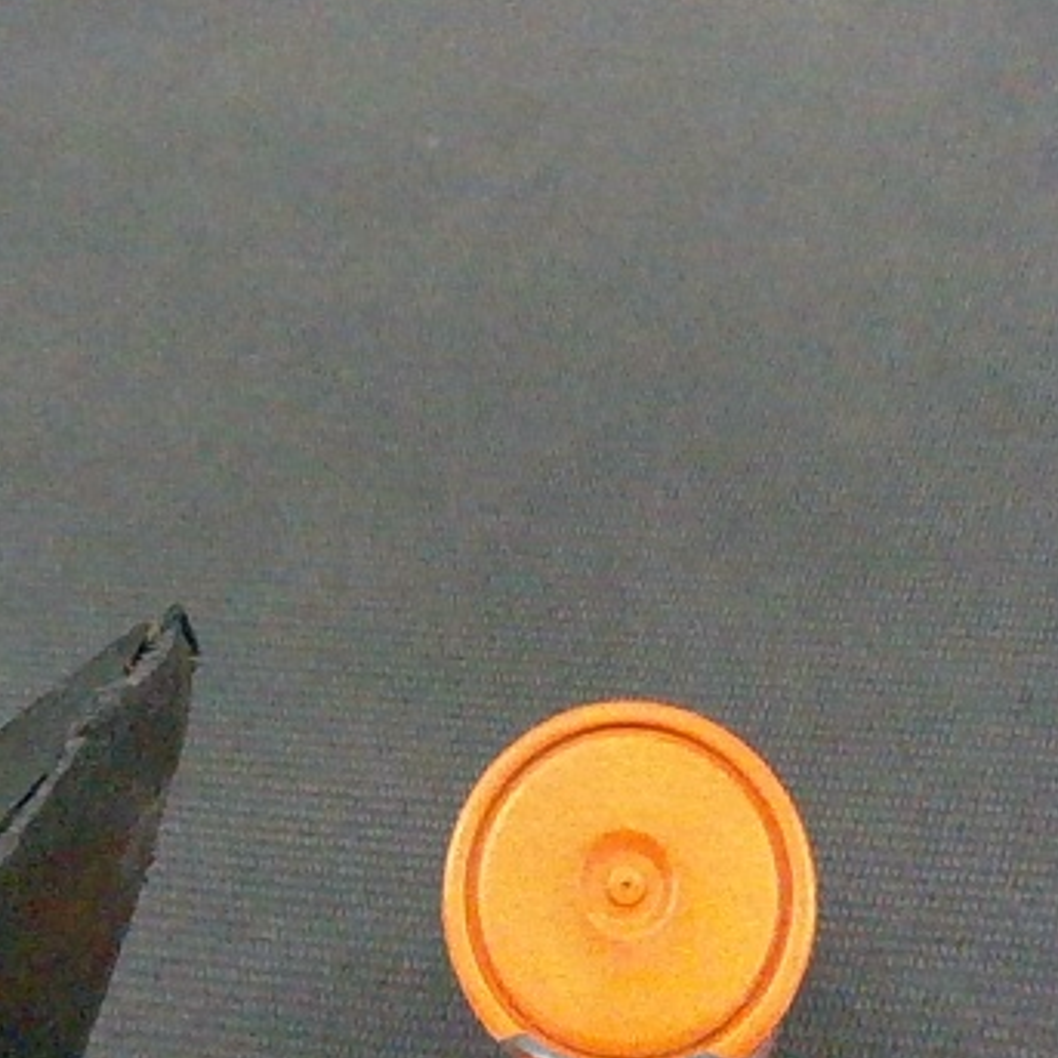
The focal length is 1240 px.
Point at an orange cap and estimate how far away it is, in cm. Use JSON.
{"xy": [627, 862], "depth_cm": 15.5}
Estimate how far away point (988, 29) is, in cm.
38.0
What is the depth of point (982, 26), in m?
0.38
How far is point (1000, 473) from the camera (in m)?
0.28
